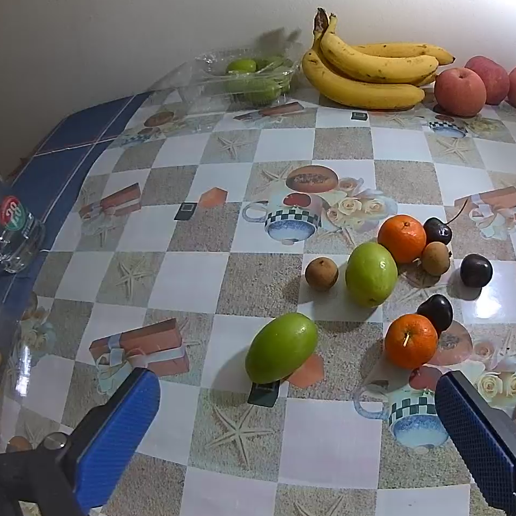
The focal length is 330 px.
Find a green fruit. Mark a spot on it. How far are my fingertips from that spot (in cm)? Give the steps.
Where the fingertips would meet: pixel (293, 360), depth: about 13.1 cm
Green fruit: pixel (287, 340), depth: about 21.4 cm
Ahead = object depth - fingertip depth = 21.4 - 13.1 = 8.3 cm
Right of the fingertips: about -0.4 cm
Down from the fingertips: about 0.9 cm
Straight-line distance = sqrt(ahead^2 + right^2 + down^2) = sqrt(8.3^2 + (-0.4)^2 + 0.9^2) = 8.4 cm
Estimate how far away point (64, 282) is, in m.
0.306
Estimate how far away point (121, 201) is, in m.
0.359
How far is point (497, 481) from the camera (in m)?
0.061
